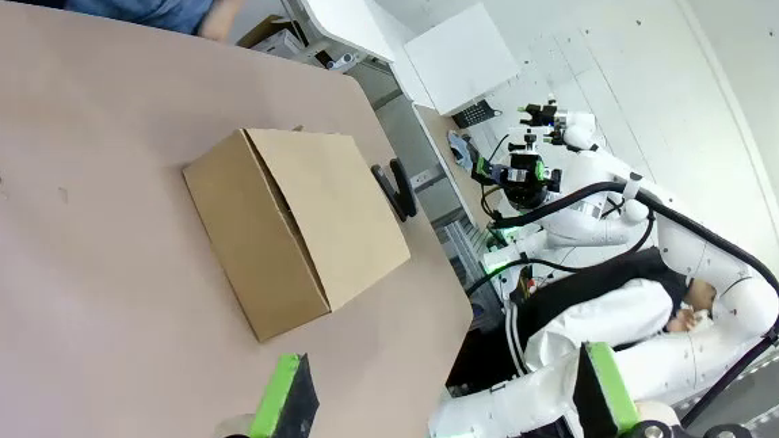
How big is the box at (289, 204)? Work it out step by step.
Physical size: about 18.4 cm
Edge pixels: (253, 129), (340, 308)
Size in pixels = sqrt((340 - 253)^2 + (308 - 129)^2) = 199 px
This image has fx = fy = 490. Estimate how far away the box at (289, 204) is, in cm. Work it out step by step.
Distance from the camera = focal length * physical size / size in pixels = 490 * 18.4 / 199 = 45.3 cm
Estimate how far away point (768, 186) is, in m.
2.858
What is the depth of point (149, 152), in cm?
40.9
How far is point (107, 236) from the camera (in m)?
0.328
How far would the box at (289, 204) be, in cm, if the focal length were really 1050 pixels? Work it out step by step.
Distance from the camera = focal length * physical size / size in pixels = 1050 * 18.4 / 199 = 97.1 cm
